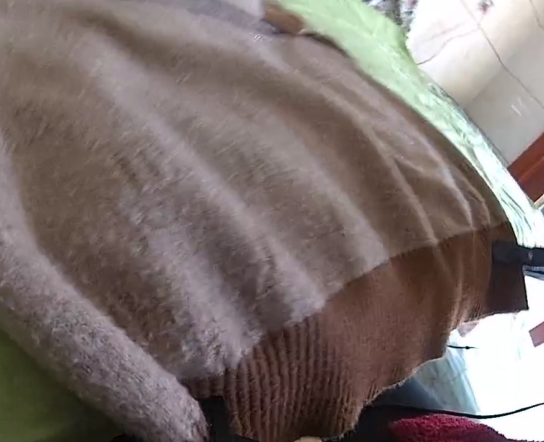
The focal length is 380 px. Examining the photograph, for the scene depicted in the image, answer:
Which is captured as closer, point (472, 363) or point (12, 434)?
point (12, 434)

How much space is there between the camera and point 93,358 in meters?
0.079

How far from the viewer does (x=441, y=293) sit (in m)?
0.212

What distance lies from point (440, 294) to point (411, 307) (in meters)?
0.028

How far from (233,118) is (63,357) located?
147 mm

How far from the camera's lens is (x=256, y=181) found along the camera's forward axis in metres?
0.170

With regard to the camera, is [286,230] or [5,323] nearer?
[5,323]

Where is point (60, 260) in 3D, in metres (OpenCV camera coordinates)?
(-0.060, 0.010, 0.098)

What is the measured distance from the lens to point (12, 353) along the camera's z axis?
0.081 meters

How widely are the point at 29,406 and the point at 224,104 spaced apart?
0.547ft

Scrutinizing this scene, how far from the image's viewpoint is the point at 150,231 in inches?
4.65

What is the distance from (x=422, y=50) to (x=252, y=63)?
1610 mm

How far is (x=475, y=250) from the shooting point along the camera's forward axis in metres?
0.248

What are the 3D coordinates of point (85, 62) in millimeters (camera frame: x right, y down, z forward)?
(-77, -75, 147)

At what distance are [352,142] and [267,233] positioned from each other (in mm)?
118

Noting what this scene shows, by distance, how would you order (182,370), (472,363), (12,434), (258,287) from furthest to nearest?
(472,363), (258,287), (182,370), (12,434)

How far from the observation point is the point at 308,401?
5.21 inches

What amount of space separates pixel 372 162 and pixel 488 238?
11.5 cm

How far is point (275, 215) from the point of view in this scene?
0.165 m

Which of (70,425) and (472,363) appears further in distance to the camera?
(472,363)

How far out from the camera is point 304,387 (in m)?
0.131

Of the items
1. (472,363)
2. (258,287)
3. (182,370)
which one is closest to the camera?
(182,370)

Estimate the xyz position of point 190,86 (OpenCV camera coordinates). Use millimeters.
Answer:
(-39, -71, 190)
